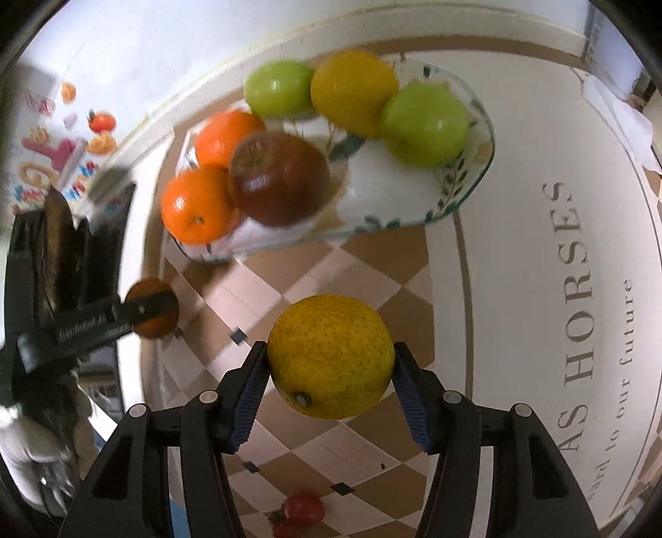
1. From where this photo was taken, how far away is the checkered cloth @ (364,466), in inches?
5.7 inches
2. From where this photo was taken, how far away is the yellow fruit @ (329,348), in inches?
3.4 inches
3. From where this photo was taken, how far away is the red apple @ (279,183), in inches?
5.1 inches
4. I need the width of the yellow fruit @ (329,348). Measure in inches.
1.9 inches
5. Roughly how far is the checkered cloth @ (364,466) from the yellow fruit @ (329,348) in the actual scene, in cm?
12.6 centimetres
